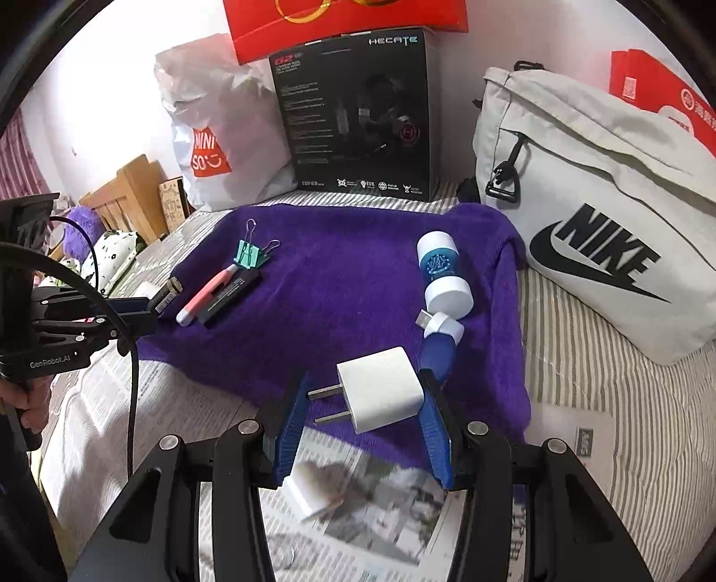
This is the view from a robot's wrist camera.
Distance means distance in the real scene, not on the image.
How far does point 452,448 sit from point 335,85?
I'd say 37.0 centimeters.
Which is the closer of the two, point 507,169 or point 335,85?
Pretty sure it's point 507,169.
Depth of point 452,448 from the viewer?
Depth: 6.8 centimeters.
farther from camera: point 193,416 than point 539,423? (Y/N)
Y
Depth-wise, which is further back, point 338,106 or point 150,443?
Point 338,106 is the farther one.
Estimate, in the real 3D scene, the distance from point 338,106 to point 150,443.
About 41.8 centimeters, straight-line.
